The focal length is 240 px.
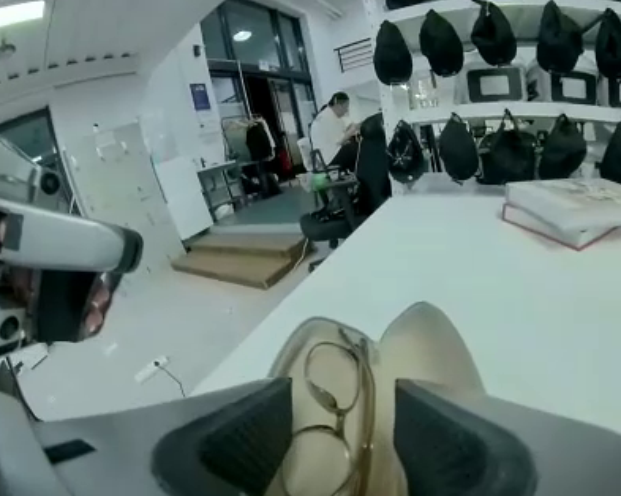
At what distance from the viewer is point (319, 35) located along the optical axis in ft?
15.02

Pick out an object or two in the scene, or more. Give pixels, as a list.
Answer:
- book (574, 212)
- open glasses case (430, 340)
- folded glasses (337, 425)

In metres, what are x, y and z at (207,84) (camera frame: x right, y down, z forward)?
(-1.643, -2.503, 3.207)

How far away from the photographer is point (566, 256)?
229 millimetres

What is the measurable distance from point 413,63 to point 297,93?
5.04 m

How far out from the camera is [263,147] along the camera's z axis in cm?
397.8

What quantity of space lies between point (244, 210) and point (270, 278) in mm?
1848

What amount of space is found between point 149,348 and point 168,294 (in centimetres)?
72.0

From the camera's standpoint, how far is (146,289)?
2.23 metres

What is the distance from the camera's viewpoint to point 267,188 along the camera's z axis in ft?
12.64

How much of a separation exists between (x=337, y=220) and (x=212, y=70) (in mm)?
3793

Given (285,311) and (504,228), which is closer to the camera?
(285,311)

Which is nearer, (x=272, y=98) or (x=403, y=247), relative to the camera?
(x=403, y=247)

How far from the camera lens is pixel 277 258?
6.784 ft

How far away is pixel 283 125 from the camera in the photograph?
4.72 metres

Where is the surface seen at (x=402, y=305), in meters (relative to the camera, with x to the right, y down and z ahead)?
(0.106, 0.068, 0.257)

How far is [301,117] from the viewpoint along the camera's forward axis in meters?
5.01

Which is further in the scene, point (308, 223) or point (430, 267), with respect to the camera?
point (308, 223)
